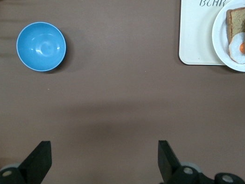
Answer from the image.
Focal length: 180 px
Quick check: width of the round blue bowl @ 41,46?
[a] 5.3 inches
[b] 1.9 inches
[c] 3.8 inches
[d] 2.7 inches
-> a
